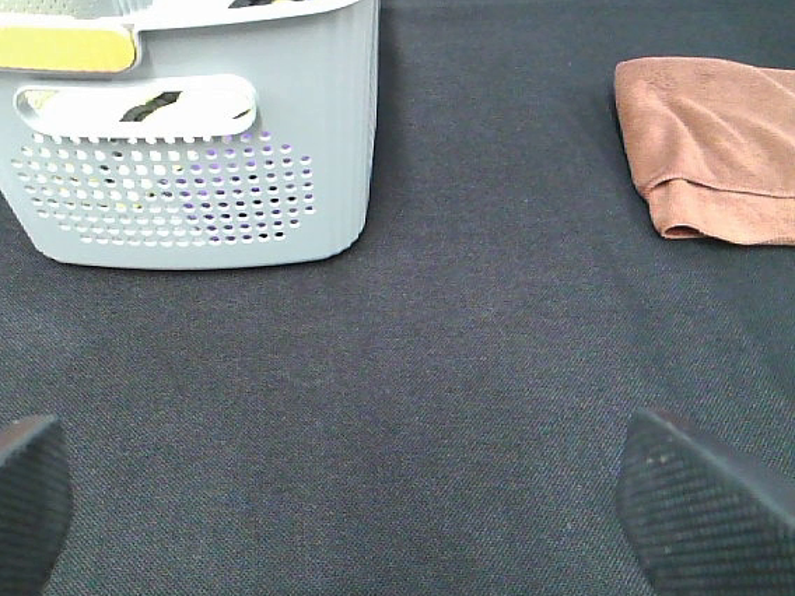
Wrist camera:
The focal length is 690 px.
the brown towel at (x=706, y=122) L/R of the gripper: right
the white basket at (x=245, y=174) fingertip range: 26.2 centimetres
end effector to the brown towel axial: 36.1 centimetres
